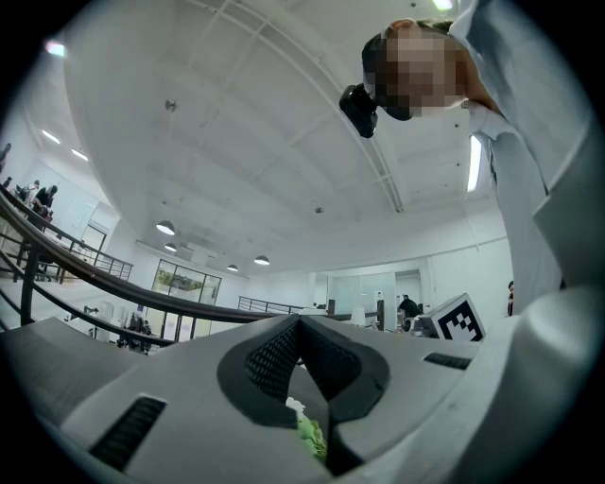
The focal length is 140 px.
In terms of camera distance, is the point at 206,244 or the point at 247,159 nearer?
the point at 247,159

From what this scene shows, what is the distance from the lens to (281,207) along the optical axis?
13.739ft

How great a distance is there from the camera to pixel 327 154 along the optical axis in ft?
8.250

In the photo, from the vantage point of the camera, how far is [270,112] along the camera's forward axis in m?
1.840

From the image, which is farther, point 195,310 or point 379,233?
point 379,233

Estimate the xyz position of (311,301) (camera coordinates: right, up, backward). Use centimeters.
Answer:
(29.5, -206.5, -474.1)

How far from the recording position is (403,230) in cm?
321.2

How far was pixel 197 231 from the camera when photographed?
5.402 metres

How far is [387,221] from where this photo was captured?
3.567 meters

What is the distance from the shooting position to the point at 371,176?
9.206 feet

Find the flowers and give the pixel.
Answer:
(307, 432)

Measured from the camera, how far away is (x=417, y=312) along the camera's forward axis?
1360mm

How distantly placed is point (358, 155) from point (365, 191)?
3.400 feet

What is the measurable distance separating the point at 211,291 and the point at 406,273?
8.705 meters

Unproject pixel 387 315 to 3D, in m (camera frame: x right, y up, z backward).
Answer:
(2.960, -2.593, -4.283)

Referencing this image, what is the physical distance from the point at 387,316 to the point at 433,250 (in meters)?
2.939

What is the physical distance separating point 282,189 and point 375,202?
2501mm
